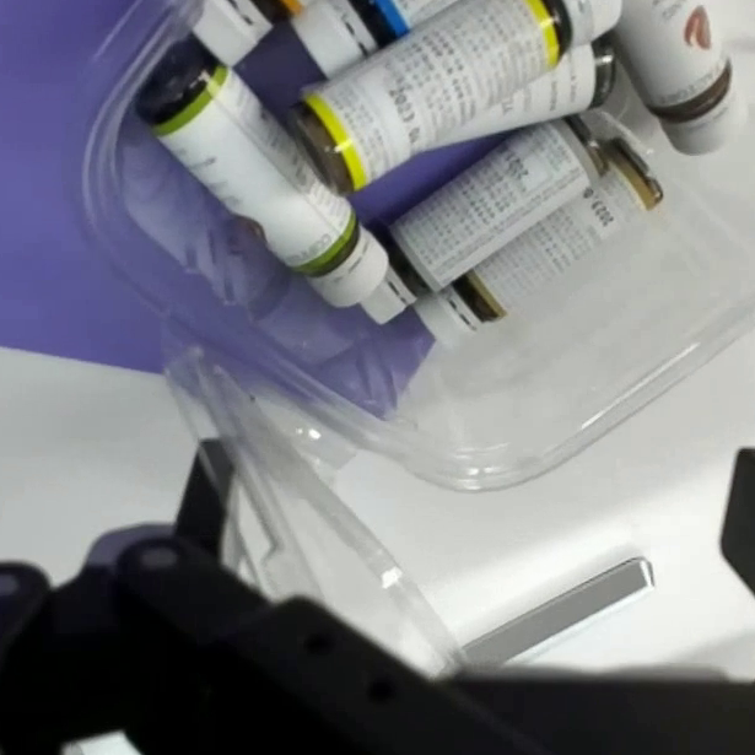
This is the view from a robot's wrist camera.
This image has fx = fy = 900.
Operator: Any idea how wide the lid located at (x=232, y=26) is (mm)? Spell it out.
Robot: Fourteen millimetres
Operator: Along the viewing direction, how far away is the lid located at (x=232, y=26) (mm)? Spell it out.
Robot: Two hundred two millimetres
